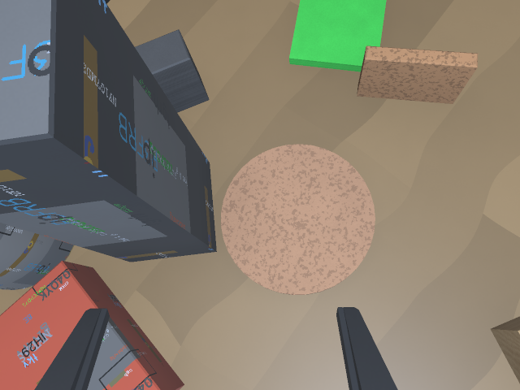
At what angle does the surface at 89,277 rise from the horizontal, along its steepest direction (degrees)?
90
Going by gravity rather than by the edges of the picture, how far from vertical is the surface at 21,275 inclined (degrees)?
0
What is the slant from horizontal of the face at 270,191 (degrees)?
0
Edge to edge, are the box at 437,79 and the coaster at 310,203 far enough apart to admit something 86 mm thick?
nope
